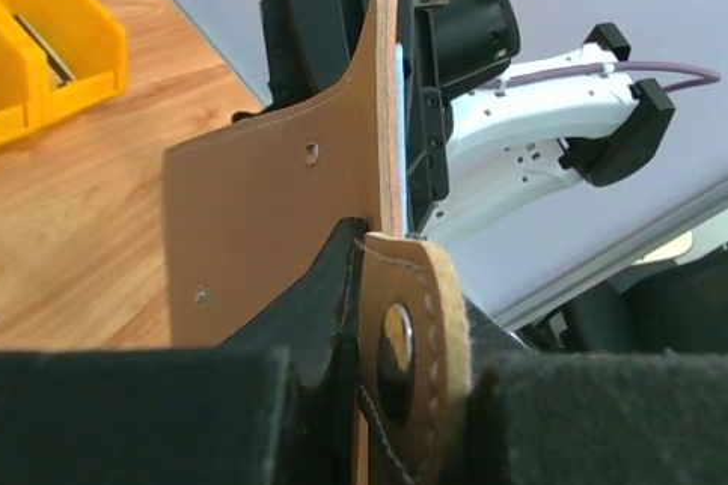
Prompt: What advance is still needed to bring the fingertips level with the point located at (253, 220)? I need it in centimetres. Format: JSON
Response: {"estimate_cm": 2.3}

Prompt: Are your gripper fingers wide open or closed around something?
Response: Closed around something

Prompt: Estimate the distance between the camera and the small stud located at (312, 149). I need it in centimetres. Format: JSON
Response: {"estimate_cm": 17.0}

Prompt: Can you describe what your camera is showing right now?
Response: A tan, leather-like item with pale stitching and metal fittings is between two dark gripper fingers at the bottom of the view. Behind it are black mechanical parts and a white robot arm with a purple cable. A wood-grain surface with something yellow on it is at the left.

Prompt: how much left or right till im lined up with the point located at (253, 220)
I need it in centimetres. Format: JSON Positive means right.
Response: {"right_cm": -3.9}

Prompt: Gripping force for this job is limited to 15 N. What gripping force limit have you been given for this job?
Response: The gripping force limit is 15 N.

